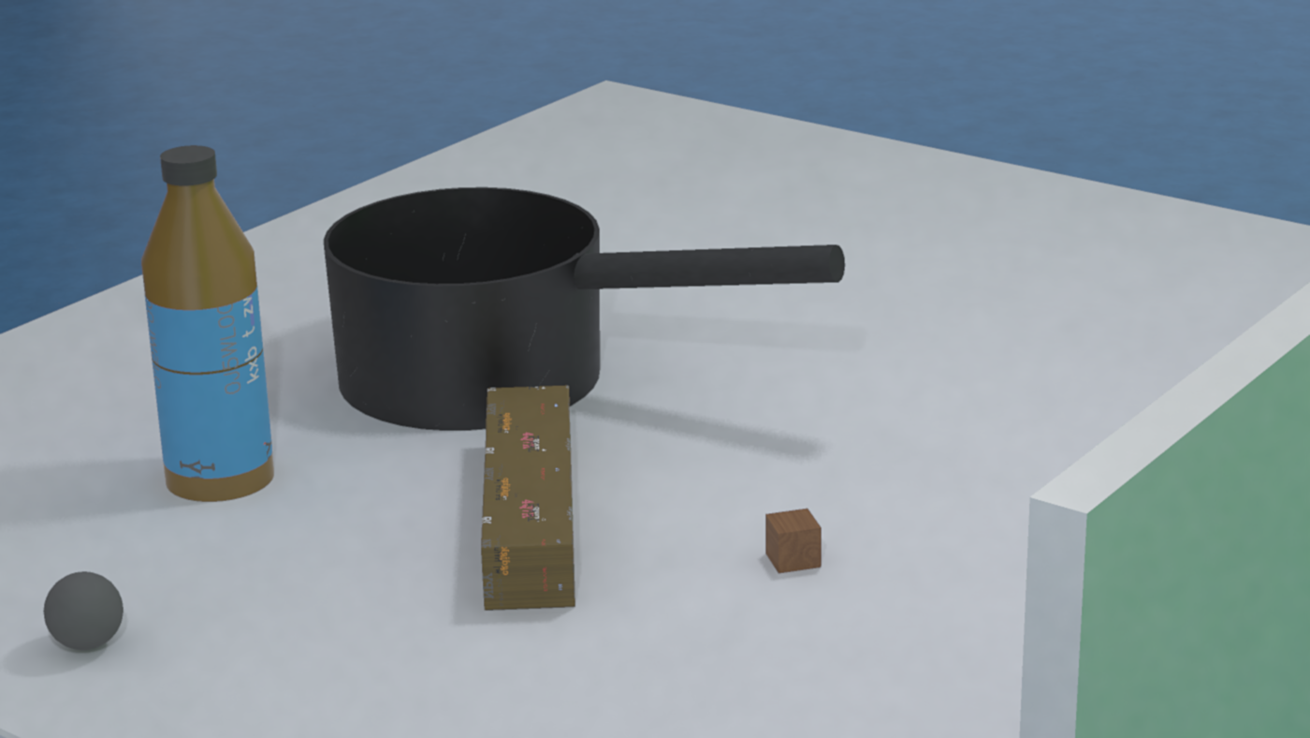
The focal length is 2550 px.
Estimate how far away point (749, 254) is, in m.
1.47
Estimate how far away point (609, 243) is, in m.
1.81
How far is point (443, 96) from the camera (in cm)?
488.7
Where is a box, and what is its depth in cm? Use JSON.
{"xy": [528, 500], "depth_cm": 135.9}
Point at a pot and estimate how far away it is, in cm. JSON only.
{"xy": [503, 323], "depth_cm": 150.6}
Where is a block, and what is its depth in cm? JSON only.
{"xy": [793, 540], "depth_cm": 135.3}
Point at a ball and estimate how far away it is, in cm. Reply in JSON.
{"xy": [83, 611], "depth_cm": 127.8}
